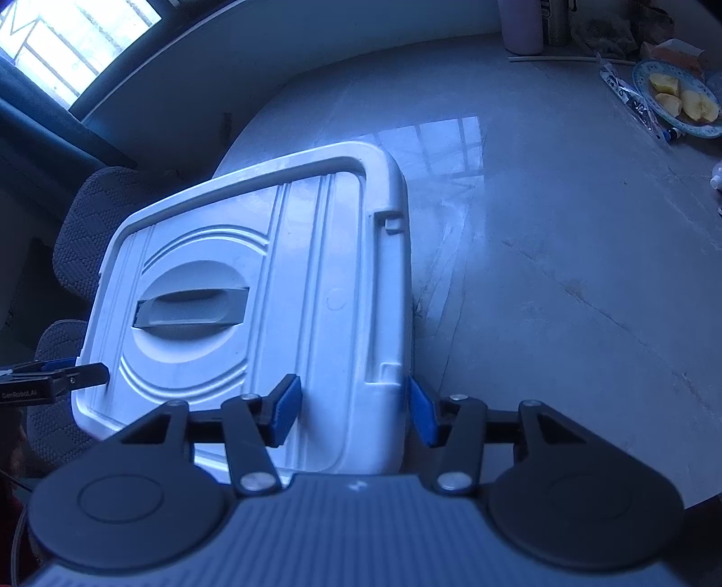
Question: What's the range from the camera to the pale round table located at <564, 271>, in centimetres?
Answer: 30.1

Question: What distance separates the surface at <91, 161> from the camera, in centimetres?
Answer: 68.2

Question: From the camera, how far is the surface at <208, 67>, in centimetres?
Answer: 59.0

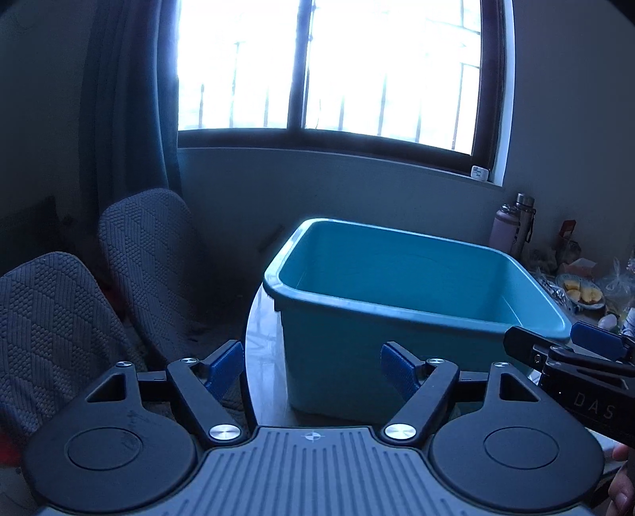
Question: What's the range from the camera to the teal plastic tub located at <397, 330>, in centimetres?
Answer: 22.9

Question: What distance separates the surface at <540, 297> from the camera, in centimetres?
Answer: 27.5

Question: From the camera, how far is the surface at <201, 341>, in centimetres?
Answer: 84.0

